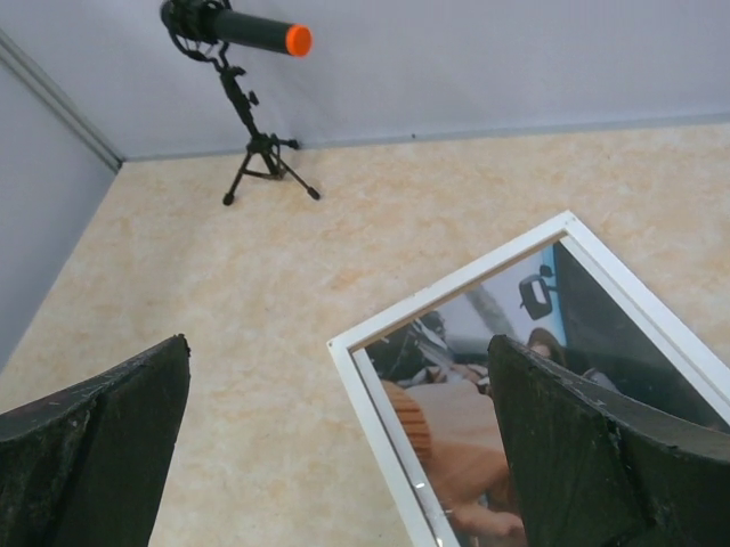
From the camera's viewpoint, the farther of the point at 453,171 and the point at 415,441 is the point at 453,171.
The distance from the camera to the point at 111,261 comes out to 84.9 centimetres.
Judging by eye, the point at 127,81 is 83.8 centimetres from the camera.
